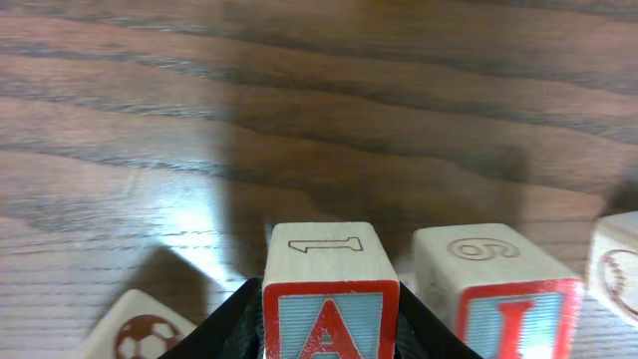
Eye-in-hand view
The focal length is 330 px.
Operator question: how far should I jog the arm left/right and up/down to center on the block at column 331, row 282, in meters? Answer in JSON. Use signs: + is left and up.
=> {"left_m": -0.003, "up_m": 0.022}
